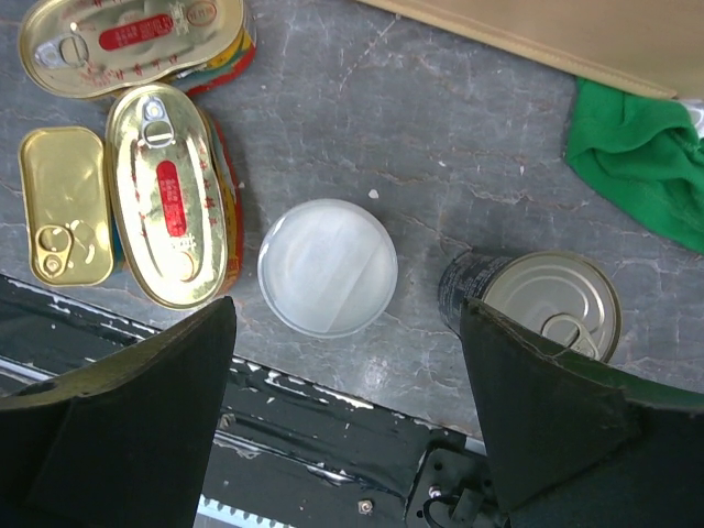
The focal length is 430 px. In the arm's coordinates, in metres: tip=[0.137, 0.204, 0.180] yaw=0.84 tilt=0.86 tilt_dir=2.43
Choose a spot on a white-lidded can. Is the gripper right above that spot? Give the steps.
White-lidded can: pixel (328, 267)
Going straight down, the gripper lands at: (350, 297)
Offset right in the picture: about -0.010 m
Offset up in the picture: about 0.014 m
Picture right, in the arm's axes = (cos(yaw), sin(yaw)) = (cos(0.84), sin(0.84)) = (0.667, 0.745)
Picture up, in the arm's axes = (-sin(yaw), cos(yaw)) = (-0.745, 0.667)
Move = offset right * picture right + offset up * picture up = -0.010 * (0.667, 0.745) + 0.014 * (-0.745, 0.667) = (-0.017, 0.002) m
Goal = tip + move = (0.137, 0.204) + (-0.017, 0.002) = (0.120, 0.206) m
Distance to move = sqrt((-0.017)^2 + 0.002^2) = 0.017 m
Lined up (within 0.02 m)? 0.017 < 0.02, so yes
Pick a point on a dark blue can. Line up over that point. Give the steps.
Dark blue can: pixel (539, 303)
Going straight down, the gripper lands at: (350, 297)
Offset right in the picture: about 0.097 m
Offset up in the picture: about -0.006 m
Picture right, in the arm's axes = (cos(yaw), sin(yaw)) = (cos(0.84), sin(0.84)) = (0.667, 0.745)
Picture up, in the arm's axes = (-sin(yaw), cos(yaw)) = (-0.745, 0.667)
Move = offset right * picture right + offset up * picture up = 0.097 * (0.667, 0.745) + (-0.006) * (-0.745, 0.667) = (0.069, 0.068) m
Goal = tip + move = (0.137, 0.204) + (0.069, 0.068) = (0.206, 0.272) m
Distance to move = sqrt(0.069^2 + 0.068^2) = 0.097 m
Lined up before moving (within 0.02 m)? 0.097 >= 0.02, so no
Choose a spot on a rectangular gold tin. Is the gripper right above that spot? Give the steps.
Rectangular gold tin: pixel (64, 204)
Going straight down, the gripper lands at: (350, 297)
Offset right in the picture: about -0.185 m
Offset up in the picture: about 0.053 m
Picture right, in the arm's axes = (cos(yaw), sin(yaw)) = (cos(0.84), sin(0.84)) = (0.667, 0.745)
Picture up, in the arm's axes = (-sin(yaw), cos(yaw)) = (-0.745, 0.667)
Move = offset right * picture right + offset up * picture up = -0.185 * (0.667, 0.745) + 0.053 * (-0.745, 0.667) = (-0.163, -0.102) m
Goal = tip + move = (0.137, 0.204) + (-0.163, -0.102) = (-0.026, 0.102) m
Distance to move = sqrt((-0.163)^2 + (-0.102)^2) = 0.192 m
Lined up (within 0.02 m)? 0.192 >= 0.02, so no
